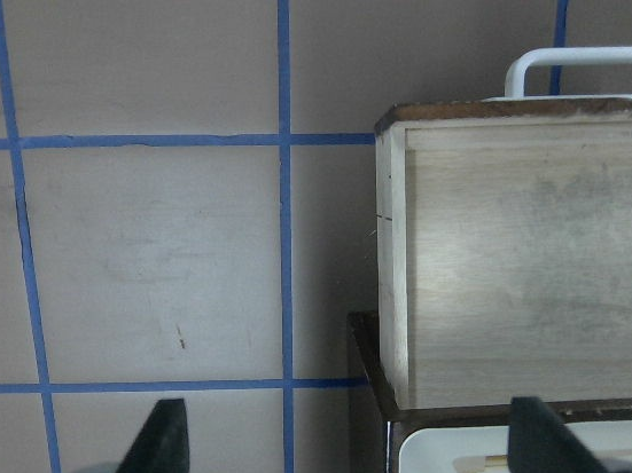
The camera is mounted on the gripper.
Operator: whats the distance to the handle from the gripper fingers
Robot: 353 mm
